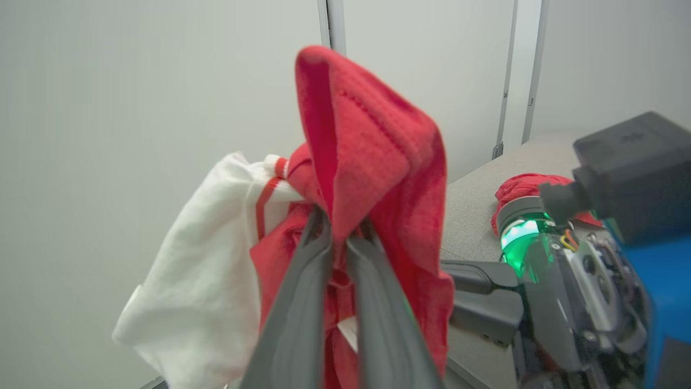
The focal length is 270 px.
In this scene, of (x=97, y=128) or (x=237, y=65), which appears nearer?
(x=97, y=128)

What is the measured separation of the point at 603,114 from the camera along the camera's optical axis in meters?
1.052

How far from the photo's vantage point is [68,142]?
15.37 inches

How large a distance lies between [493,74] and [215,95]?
1.241m

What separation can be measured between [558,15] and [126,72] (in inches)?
60.79

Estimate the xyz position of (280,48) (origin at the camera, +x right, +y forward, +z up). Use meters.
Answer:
(-0.147, 0.580, 0.307)

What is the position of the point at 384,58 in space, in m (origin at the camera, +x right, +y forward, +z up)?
(0.114, 0.783, 0.383)

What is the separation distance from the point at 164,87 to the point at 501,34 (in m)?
1.374

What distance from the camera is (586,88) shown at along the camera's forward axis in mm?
1078

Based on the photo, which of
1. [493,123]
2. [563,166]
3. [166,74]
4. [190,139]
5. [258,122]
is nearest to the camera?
[166,74]

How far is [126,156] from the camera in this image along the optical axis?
17.57 inches

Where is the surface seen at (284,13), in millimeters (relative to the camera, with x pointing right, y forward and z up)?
(-136, 565, 376)

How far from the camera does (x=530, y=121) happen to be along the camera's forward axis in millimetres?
1329

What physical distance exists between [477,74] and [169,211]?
4.084 feet

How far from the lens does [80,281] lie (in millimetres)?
440

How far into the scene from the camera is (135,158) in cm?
45.6

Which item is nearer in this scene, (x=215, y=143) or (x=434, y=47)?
(x=215, y=143)

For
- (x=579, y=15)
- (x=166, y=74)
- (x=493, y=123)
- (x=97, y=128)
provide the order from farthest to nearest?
(x=493, y=123) → (x=579, y=15) → (x=166, y=74) → (x=97, y=128)

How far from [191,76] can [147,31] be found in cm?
9.4

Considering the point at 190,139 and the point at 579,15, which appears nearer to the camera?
the point at 190,139

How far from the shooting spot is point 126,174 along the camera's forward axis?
452 millimetres

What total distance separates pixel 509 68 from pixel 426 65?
0.725 m

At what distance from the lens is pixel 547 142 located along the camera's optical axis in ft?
3.037
